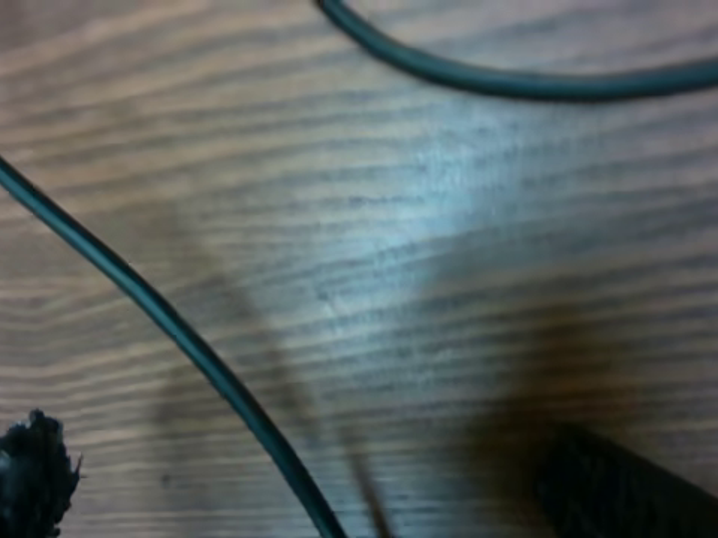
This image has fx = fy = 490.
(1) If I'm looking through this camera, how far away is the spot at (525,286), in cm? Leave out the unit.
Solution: 10.7
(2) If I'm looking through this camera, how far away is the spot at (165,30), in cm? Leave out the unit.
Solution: 12.4
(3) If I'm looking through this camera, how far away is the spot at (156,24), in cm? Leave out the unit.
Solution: 12.4
